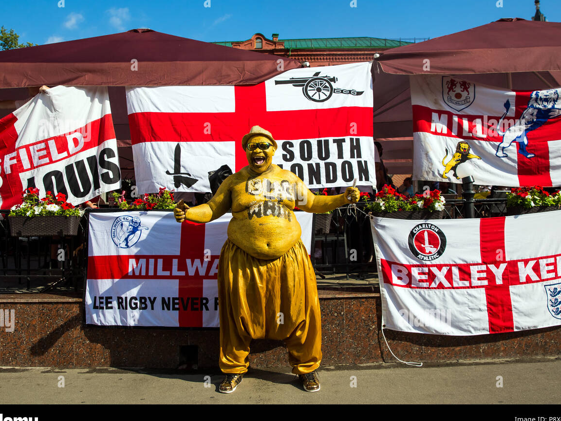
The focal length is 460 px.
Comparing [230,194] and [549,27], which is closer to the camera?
[230,194]

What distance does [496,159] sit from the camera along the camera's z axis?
18.1ft

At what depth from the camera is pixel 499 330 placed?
455 centimetres

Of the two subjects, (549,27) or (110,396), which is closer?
(110,396)

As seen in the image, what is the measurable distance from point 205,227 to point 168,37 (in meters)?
3.21

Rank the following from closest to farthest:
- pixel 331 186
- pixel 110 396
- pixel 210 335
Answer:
pixel 110 396 < pixel 210 335 < pixel 331 186

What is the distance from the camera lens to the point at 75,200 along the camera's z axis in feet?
17.9

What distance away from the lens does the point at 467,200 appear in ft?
16.0

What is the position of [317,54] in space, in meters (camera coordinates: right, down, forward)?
(2.16, -9.06, 26.85)

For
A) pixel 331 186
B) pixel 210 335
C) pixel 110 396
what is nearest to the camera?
pixel 110 396

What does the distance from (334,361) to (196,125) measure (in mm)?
3119

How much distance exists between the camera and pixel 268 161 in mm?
3965

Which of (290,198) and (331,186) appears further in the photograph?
(331,186)

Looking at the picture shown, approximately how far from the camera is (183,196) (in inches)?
297

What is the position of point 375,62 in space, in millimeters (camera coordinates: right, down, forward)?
(1108, -1725, 5379)

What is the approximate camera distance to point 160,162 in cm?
547

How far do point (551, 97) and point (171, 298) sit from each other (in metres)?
4.99

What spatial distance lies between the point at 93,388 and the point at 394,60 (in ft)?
14.9

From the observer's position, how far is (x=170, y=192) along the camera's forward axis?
17.4ft

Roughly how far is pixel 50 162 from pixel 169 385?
3.06 metres

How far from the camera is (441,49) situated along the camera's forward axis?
17.4ft

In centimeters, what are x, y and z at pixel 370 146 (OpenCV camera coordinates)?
(108, -76, 551)

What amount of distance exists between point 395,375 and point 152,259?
258 cm
